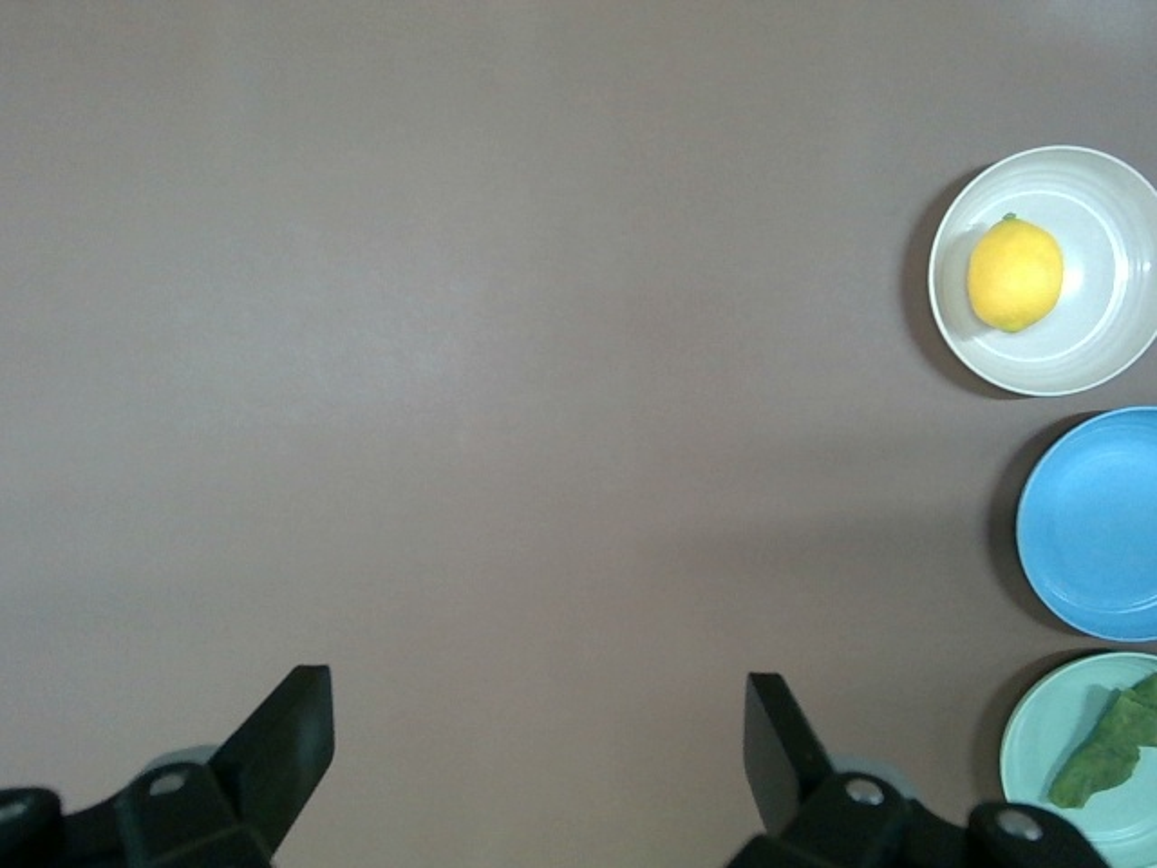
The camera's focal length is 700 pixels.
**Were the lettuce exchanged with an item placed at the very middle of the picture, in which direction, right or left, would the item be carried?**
Right

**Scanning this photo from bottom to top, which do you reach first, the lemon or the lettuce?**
The lettuce

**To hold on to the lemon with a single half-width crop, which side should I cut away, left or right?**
Left

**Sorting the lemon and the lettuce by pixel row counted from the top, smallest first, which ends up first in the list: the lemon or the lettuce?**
The lemon

